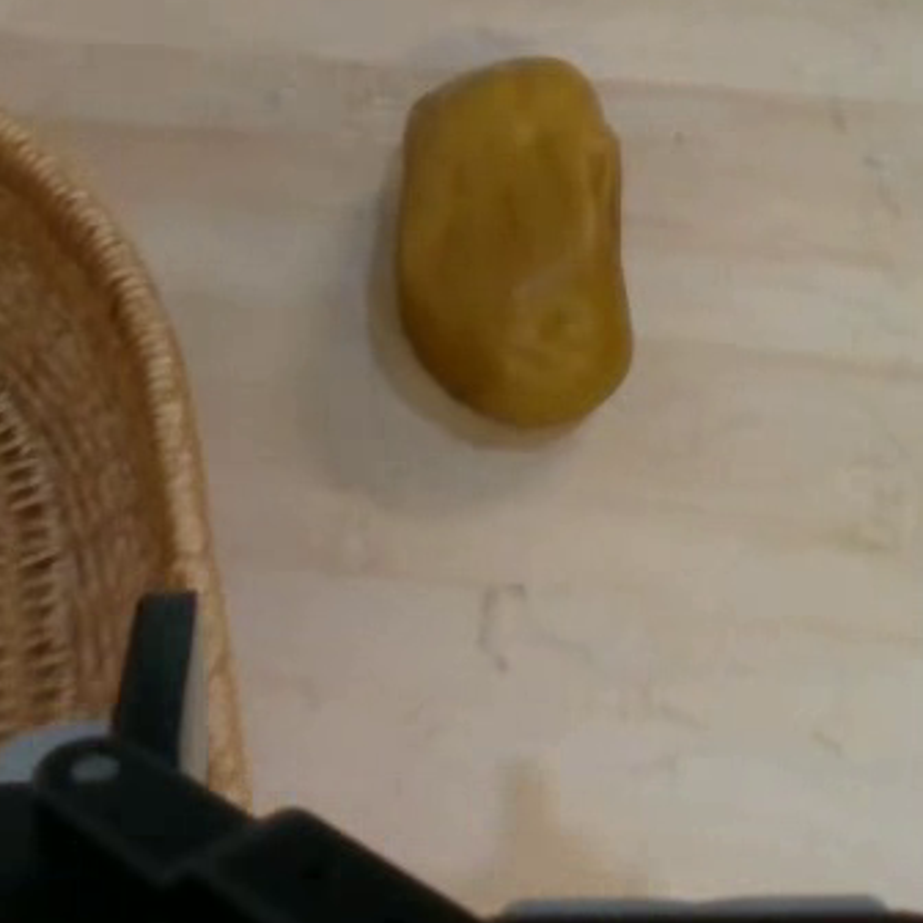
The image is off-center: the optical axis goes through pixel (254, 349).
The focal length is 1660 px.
Identify the brownish-yellow potato and give its position relative to the camera as x, y, z in cm, using the axes x right, y down, z forward. (6.0, -1.6, 38.4)
